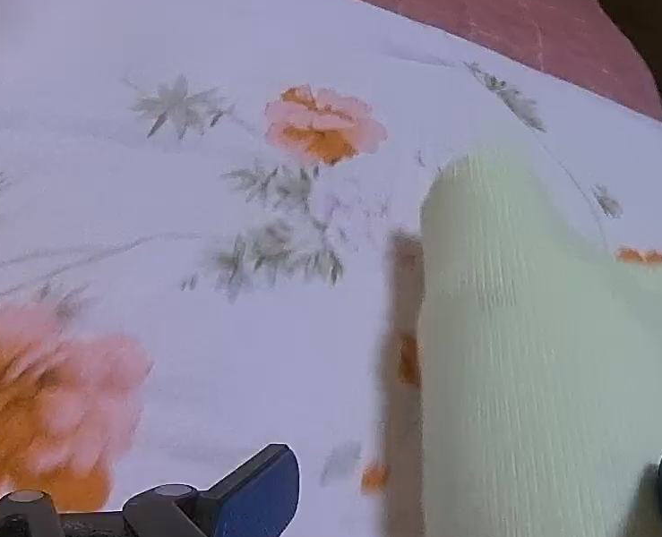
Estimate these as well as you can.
> What distance separates the floral bed sheet located at (32, 142) from the camera in inches? Answer in a sentence.
The floral bed sheet located at (32, 142) sits 9.2 inches from the camera.
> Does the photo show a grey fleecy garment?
no
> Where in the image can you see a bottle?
I don't see a bottle.
